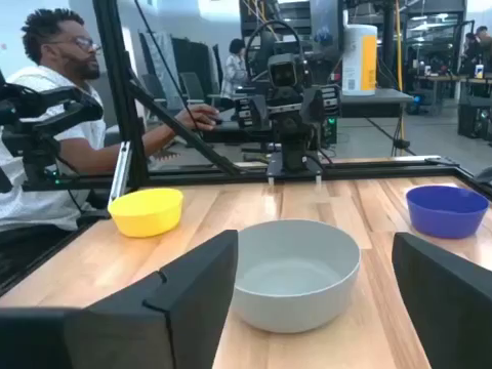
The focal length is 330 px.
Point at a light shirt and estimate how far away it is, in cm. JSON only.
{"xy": [11, 208], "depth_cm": 74.1}
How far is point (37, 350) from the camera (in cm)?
3.5
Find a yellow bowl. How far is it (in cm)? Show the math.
Position in the image: (136, 220)
Endpoints: (114, 221), (182, 204)
Size in pixels = sqrt((182 - 114)^2 + (221 - 204)^2) = 70 px
Physical size: about 10.7 cm
Depth = focal length * physical size / size in pixels = 330 * 10.7 / 70 = 50.4 cm
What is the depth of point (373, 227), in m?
0.541
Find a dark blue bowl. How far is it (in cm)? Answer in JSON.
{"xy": [455, 204], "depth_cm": 55.2}
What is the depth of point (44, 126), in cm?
69.0
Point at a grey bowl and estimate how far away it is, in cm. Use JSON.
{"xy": [298, 254], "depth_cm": 43.5}
